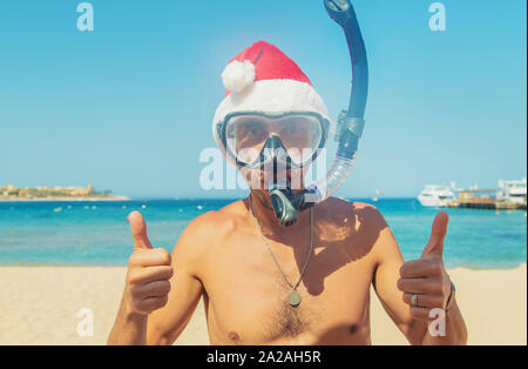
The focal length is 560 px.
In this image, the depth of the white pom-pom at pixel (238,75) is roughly 0.944m.
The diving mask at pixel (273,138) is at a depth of 0.931m.
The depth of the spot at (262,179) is 0.966m.
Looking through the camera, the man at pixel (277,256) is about 0.998m away.
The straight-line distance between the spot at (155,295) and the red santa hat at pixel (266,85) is 0.407m.
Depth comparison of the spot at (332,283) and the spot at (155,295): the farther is the spot at (332,283).
